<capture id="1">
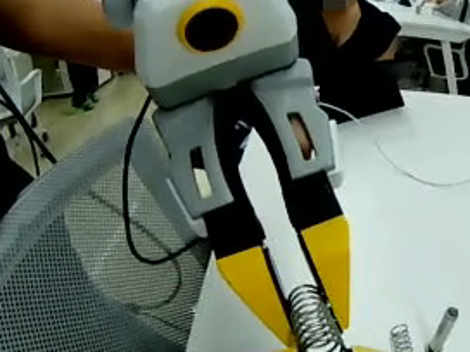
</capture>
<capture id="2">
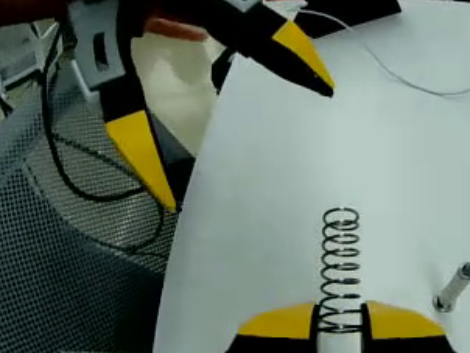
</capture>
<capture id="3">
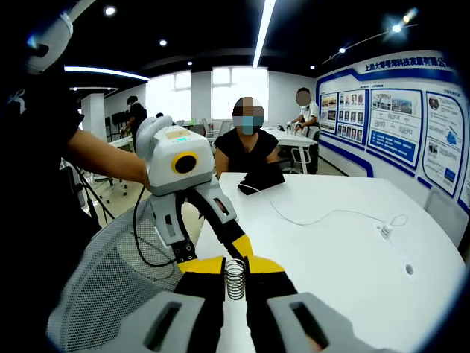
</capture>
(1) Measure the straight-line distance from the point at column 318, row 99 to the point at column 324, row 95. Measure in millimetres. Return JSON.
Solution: {"answer_mm": 405}
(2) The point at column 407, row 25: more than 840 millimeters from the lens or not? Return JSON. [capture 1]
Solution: {"answer": true}
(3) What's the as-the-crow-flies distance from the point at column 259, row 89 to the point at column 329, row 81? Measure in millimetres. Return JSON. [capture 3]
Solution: {"answer_mm": 2014}
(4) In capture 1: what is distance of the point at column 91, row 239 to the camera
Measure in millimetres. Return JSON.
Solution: {"answer_mm": 313}
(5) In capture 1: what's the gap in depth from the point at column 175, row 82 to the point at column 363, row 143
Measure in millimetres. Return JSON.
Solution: {"answer_mm": 417}
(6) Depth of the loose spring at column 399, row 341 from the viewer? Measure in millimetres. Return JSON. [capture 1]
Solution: {"answer_mm": 268}
